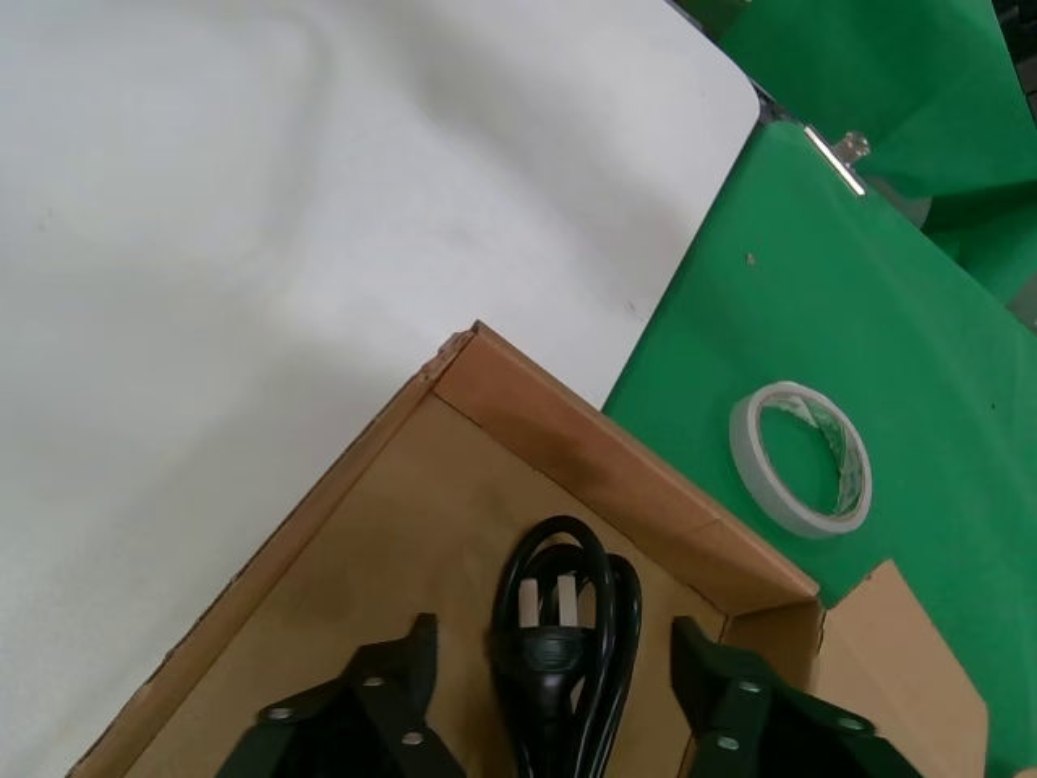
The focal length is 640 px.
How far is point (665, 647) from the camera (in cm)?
27.3
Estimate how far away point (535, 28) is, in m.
0.433
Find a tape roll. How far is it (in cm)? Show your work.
Location: (783, 396)
Opposite edges: (757, 392), (849, 531)
Size in pixels = sqrt((849 - 757)^2 + (531 - 392)^2) = 167 px
True size: about 8.9 cm
Distance = focal length * true size / size in pixels = 640 * 8.9 / 167 = 34.1 cm
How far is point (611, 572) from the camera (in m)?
0.236
